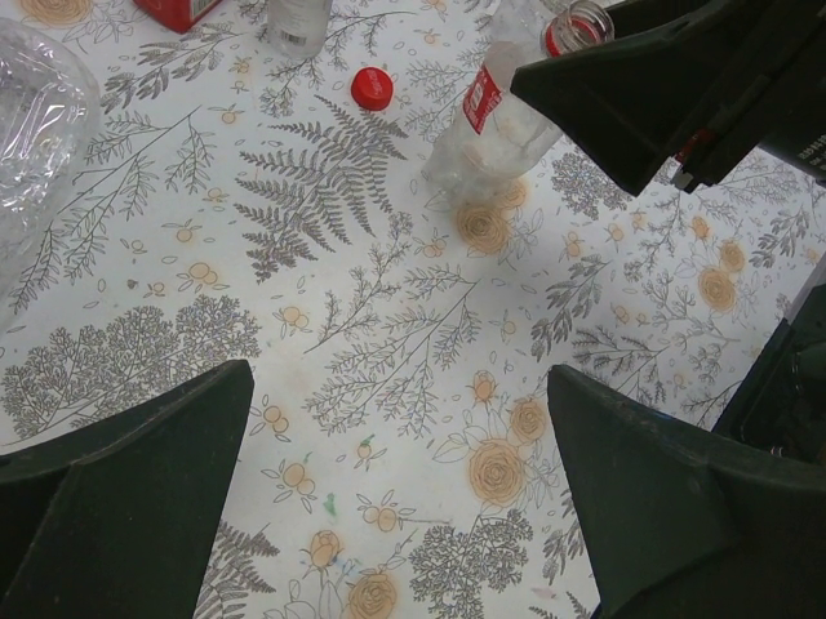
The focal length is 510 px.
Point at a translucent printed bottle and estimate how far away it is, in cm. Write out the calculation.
Position in the image: (297, 26)
Opposite edges: (267, 29), (325, 29)
Size in the image = 325 - 267 = 58 px
Physical size ~ 4.0 cm
Depth = focal length * physical size / size in the image = 510 * 4.0 / 58 = 35.2 cm
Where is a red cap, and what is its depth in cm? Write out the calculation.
Position in the image: (371, 89)
Opposite edges: (372, 67), (372, 110)
Size in the image = 110 - 67 = 43 px
Physical size ~ 3.0 cm
Depth = focal length * physical size / size in the image = 510 * 3.0 / 43 = 35.6 cm
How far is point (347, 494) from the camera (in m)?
0.293
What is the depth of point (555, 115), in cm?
23.5
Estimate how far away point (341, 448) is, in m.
0.298
